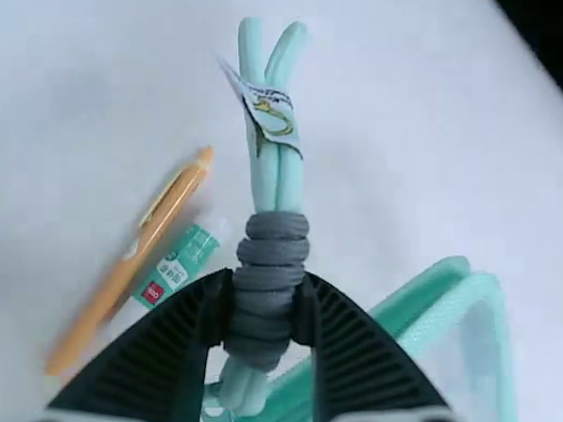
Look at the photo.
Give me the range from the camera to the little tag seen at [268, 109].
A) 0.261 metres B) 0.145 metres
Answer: B) 0.145 metres
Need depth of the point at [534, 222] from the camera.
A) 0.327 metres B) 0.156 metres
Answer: A) 0.327 metres
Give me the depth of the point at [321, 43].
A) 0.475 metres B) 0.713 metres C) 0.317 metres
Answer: C) 0.317 metres
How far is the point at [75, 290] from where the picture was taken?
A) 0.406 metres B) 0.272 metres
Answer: B) 0.272 metres
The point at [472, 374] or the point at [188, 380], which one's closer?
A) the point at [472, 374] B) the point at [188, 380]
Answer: B) the point at [188, 380]
